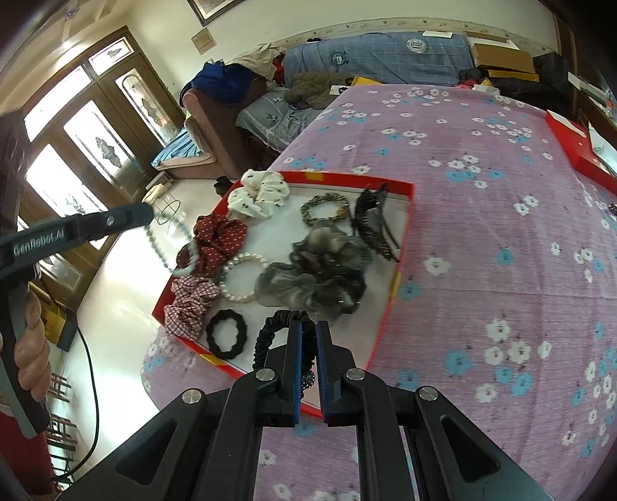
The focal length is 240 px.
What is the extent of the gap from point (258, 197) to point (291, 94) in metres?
1.62

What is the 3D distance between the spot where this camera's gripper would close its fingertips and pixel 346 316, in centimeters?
10.0

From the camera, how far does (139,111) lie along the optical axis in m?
2.18

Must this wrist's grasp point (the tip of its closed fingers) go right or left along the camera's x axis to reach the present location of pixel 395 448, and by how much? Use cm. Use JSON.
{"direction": "right", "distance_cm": 2.2}

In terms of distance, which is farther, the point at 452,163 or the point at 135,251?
the point at 135,251

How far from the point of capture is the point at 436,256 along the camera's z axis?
0.23 metres

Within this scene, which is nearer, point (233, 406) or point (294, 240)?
point (233, 406)

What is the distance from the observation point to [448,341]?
0.18 metres

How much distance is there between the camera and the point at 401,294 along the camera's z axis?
220mm

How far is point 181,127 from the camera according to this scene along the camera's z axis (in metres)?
2.83

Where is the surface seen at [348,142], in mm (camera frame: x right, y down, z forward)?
(81, -226, 387)

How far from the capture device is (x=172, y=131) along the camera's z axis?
2769 millimetres

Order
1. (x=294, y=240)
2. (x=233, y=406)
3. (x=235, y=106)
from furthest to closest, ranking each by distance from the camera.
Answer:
(x=235, y=106) → (x=294, y=240) → (x=233, y=406)

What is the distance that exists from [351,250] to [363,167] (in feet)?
0.64

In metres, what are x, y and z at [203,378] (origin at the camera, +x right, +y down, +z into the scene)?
(-0.115, 0.128, 0.229)

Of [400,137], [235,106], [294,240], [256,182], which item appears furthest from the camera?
[235,106]

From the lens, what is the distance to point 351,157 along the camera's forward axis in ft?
1.18

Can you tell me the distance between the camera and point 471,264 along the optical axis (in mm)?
206

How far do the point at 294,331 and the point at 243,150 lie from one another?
76.44 inches

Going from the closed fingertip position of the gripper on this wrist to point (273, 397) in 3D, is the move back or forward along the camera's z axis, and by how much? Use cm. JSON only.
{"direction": "back", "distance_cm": 5.9}

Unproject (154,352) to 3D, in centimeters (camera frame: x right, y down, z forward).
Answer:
(-21.1, 12.2, 26.8)

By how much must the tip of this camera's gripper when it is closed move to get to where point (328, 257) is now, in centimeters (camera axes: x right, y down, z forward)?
(2.1, -4.4, 8.8)

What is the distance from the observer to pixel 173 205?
223.6cm

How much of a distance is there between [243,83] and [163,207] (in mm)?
1642

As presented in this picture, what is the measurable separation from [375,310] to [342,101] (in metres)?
0.54

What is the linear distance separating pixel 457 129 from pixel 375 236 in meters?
0.34

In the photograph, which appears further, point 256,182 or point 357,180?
point 256,182
